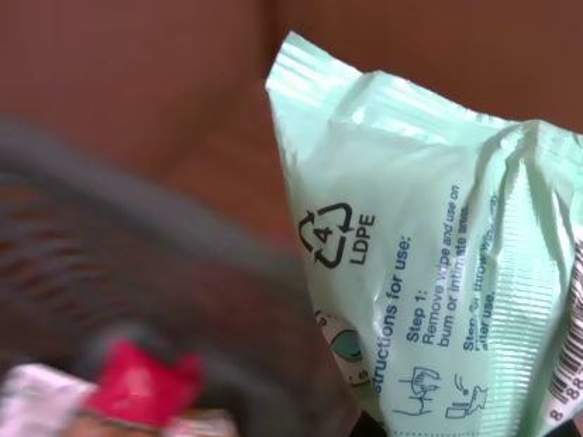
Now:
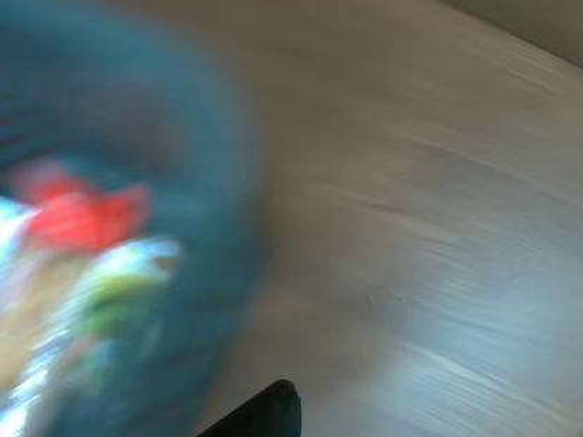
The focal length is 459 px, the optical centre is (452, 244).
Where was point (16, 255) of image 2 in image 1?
[76, 435]
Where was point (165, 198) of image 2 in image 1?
[228, 371]
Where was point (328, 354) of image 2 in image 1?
out of view
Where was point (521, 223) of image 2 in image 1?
hidden
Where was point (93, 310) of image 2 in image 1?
out of view
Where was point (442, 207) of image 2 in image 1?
hidden
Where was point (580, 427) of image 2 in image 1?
out of view
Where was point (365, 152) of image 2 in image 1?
hidden
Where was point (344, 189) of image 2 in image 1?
hidden
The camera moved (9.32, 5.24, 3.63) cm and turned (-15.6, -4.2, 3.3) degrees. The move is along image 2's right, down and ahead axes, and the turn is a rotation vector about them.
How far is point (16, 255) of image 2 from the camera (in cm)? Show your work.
Match in image 1: (76, 435)
Lens distortion: too large to triangulate
Depth ≈ 36.6 cm
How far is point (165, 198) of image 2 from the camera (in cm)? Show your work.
Match in image 1: (228, 371)
Lens distortion: small
With the camera's turn undone = (228, 371) rotated by (15.6, 4.2, -3.3) degrees = (280, 252)
Shift in x = 280 - 165 = 115 px
Pixels from centre = 280 - 452 = -172 px
Depth = (focal length × move right - pixels from centre × move ahead) / shift = (459 × 9.32 - (-172) × 3.63) / 115 = (4277.88 - (-624.36)) / 115 = 4902.24 / 115 = 42.6 cm
